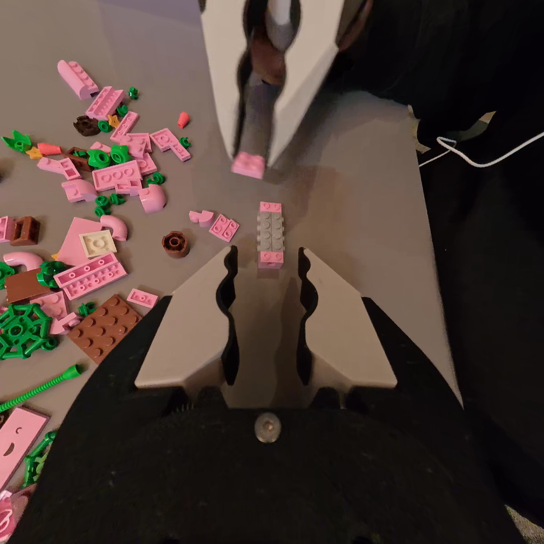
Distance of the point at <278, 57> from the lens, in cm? 17 centimeters
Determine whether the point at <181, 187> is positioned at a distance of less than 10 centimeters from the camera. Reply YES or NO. NO
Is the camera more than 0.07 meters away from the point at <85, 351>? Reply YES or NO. YES
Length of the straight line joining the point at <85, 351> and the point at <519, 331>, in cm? 27 centimeters
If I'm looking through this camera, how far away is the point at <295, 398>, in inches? 6 inches
